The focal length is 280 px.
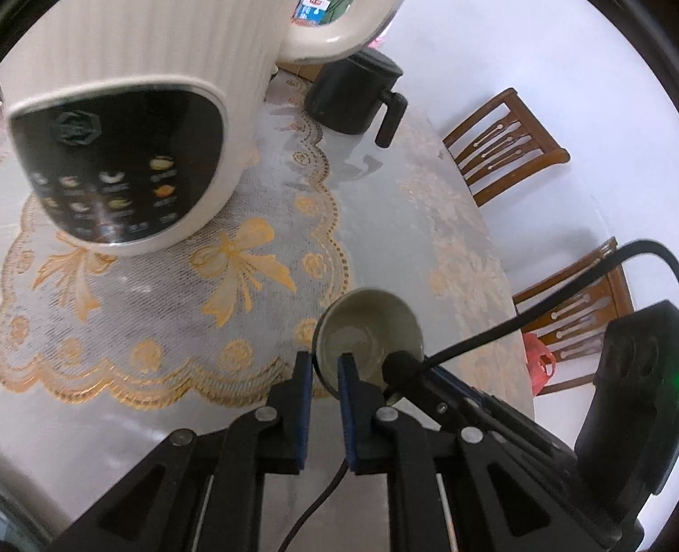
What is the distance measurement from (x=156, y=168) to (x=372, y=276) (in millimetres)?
179

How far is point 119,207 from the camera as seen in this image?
91 millimetres

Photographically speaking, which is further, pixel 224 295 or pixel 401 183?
pixel 401 183

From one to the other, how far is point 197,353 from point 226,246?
0.077m

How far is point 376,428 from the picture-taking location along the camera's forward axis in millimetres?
74

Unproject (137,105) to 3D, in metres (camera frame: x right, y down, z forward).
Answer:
(-0.065, -0.058, 0.059)

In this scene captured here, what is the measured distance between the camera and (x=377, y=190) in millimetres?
281

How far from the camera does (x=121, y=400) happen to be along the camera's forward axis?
0.111 m

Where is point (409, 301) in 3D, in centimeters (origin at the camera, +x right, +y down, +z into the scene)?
(6.2, 2.2, 23.6)

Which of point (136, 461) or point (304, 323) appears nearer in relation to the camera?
point (136, 461)

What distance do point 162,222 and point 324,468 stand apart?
17.7 centimetres

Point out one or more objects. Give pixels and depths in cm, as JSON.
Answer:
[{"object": "small bowl", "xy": [369, 333], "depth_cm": 15.4}, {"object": "cream rice cooker", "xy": [122, 118], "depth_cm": 5.9}, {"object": "black lidded jug", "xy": [355, 95], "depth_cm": 26.0}]

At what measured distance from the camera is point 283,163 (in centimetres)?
24.0

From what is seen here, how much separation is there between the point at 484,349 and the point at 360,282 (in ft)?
0.532

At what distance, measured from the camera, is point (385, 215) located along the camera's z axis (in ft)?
0.880

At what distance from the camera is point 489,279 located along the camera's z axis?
313mm

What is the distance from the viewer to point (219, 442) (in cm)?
6.5

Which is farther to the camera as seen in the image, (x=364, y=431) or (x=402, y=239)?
(x=402, y=239)
